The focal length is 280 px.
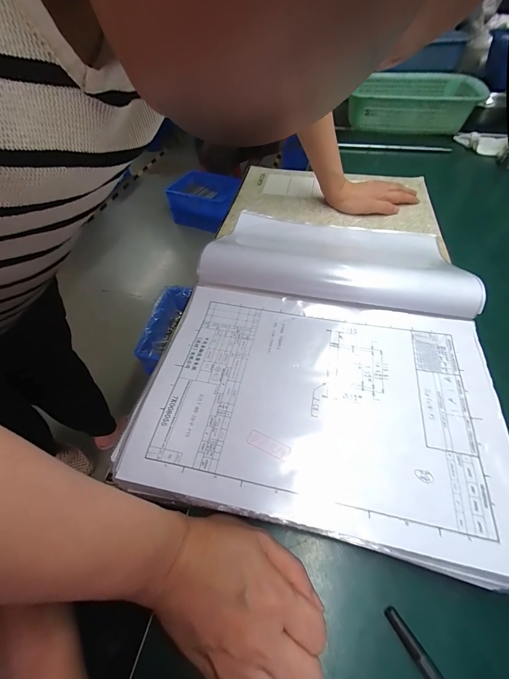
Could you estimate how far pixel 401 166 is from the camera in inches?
24.77

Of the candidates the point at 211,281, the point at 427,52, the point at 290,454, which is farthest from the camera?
the point at 427,52

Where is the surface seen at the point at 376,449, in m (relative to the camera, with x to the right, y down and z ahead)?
(0.098, 0.089, 0.230)

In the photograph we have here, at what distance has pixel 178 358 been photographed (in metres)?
0.287

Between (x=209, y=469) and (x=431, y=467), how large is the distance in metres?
0.170

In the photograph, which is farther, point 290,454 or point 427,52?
point 427,52

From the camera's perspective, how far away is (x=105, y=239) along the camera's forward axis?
5.392 feet

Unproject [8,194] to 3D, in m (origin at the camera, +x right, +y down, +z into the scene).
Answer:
(-0.149, -0.088, 0.172)

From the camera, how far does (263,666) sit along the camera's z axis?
0.158 m

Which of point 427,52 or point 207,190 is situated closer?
point 427,52

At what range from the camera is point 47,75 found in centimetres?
15.3

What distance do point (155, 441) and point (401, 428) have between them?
0.206 m

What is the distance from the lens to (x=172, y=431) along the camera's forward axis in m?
0.242

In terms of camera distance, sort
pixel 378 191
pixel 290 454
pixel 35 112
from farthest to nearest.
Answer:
pixel 378 191 > pixel 290 454 > pixel 35 112

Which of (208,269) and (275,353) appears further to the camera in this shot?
(208,269)

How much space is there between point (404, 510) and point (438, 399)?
10.0 cm

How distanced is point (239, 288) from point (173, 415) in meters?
0.162

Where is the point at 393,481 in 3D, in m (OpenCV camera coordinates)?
(0.105, 0.107, 0.215)

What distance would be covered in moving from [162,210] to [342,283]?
185.5 cm

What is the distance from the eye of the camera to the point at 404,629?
0.185 meters

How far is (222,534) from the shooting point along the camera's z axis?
19.5 cm

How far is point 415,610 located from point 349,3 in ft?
1.416

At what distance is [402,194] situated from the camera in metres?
0.479
